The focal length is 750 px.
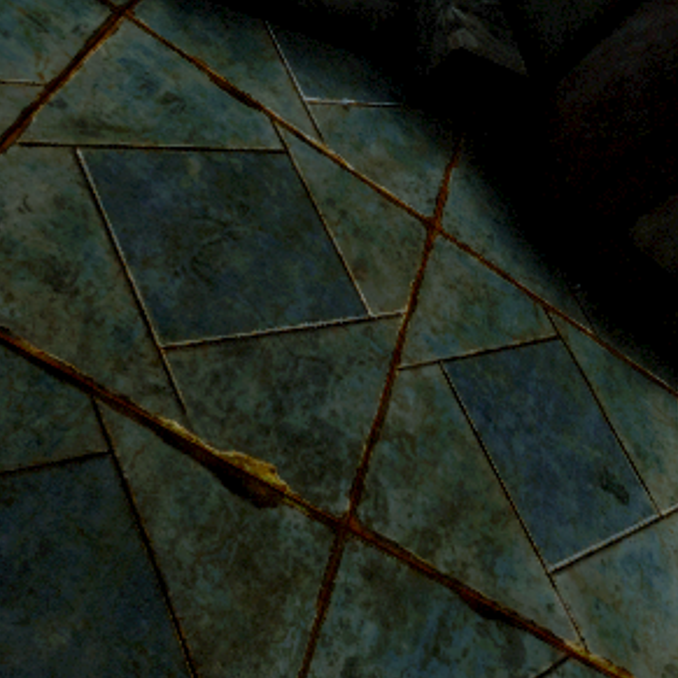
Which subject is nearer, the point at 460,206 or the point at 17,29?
the point at 17,29

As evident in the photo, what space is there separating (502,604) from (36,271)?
115cm

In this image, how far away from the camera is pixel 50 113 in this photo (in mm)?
1567

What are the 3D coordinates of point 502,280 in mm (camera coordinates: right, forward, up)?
(446, 2096, 155)

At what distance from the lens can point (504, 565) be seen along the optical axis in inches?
63.2

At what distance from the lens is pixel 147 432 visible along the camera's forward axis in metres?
1.33

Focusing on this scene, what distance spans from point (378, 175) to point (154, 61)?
63 centimetres

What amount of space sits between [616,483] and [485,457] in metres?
0.43

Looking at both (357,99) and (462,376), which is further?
(357,99)

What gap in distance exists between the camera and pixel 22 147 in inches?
58.6

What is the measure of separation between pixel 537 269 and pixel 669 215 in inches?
14.5

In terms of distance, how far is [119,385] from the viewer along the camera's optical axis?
1.34 m

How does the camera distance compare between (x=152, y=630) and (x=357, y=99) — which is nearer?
(x=152, y=630)

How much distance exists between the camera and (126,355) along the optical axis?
1380 mm

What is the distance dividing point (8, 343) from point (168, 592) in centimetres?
51

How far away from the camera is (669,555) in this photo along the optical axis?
190 cm

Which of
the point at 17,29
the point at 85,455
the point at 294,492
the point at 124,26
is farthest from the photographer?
the point at 124,26

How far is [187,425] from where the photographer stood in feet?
4.51

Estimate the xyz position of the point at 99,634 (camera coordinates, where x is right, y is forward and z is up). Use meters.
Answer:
(-0.37, 1.11, -0.46)

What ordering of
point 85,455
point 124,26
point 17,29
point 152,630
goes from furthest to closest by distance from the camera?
point 124,26 → point 17,29 → point 85,455 → point 152,630

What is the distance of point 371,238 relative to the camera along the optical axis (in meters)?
1.90

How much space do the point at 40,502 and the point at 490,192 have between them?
5.27 feet

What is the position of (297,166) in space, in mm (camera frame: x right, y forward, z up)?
(-109, 1888, 424)
